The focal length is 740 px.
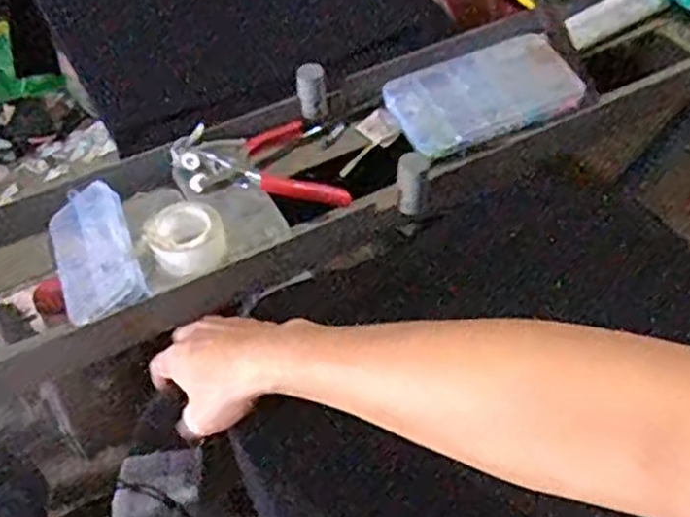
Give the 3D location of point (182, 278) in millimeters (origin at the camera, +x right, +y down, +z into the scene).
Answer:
(-130, 16, 592)

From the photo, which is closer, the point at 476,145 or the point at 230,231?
the point at 230,231

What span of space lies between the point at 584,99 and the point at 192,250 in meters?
0.412

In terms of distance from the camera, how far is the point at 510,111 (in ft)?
2.374

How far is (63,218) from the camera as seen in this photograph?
0.651 metres

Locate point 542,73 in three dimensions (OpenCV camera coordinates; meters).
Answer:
(0.192, -0.180, 0.733)

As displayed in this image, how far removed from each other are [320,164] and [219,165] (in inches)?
5.41

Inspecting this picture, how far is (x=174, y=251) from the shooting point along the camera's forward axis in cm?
57.9

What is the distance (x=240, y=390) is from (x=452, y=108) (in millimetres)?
366

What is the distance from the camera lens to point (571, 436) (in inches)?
13.80

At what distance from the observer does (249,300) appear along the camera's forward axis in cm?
64.4

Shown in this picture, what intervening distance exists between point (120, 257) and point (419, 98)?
330 mm

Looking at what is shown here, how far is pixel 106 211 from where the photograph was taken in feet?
2.058

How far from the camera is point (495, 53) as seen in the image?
746mm

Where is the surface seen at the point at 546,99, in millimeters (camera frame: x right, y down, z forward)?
(195, -154, 729)

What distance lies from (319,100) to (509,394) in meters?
0.423

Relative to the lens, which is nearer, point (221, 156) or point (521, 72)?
point (221, 156)

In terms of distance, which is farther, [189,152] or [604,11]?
[604,11]

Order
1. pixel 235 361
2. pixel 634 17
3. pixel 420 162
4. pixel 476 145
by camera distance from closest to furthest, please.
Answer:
pixel 235 361 < pixel 420 162 < pixel 476 145 < pixel 634 17

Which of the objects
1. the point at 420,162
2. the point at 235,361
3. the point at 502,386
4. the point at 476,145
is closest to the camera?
the point at 502,386

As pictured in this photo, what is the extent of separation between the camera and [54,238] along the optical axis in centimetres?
64.6

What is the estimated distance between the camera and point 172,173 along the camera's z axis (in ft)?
2.238

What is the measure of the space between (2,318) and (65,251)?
0.261ft
